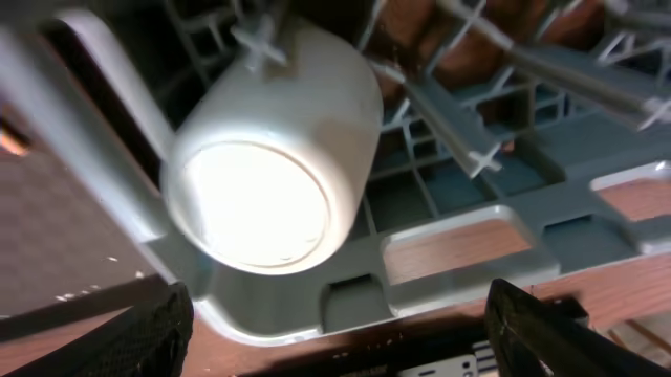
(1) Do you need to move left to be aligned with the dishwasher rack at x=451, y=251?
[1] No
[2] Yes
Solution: [1] No
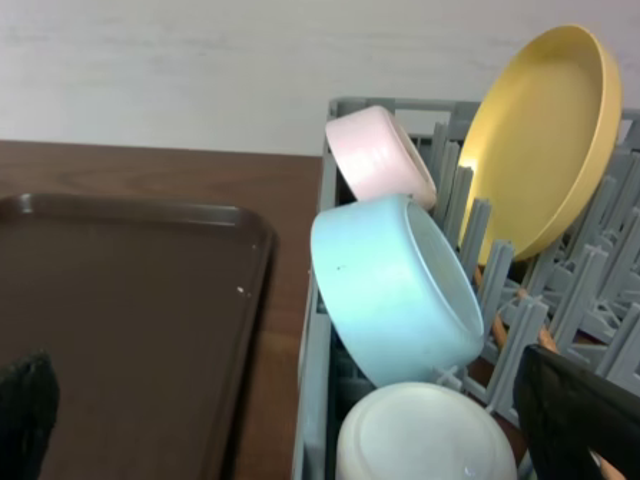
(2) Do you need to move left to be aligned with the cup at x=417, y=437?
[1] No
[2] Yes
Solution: [1] No
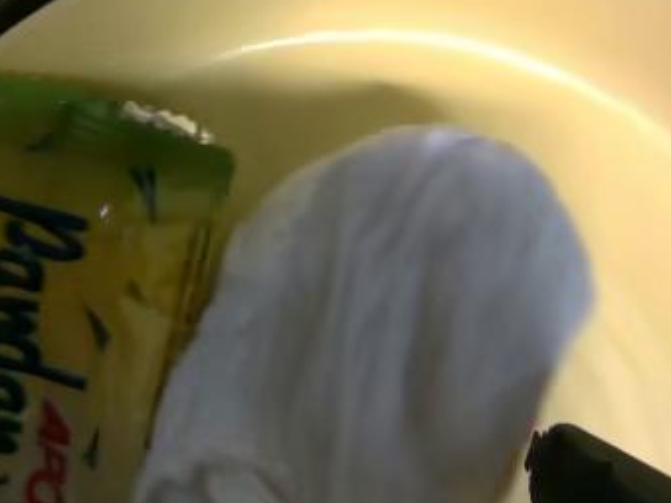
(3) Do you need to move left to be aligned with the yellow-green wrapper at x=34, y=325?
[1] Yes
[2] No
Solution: [1] Yes
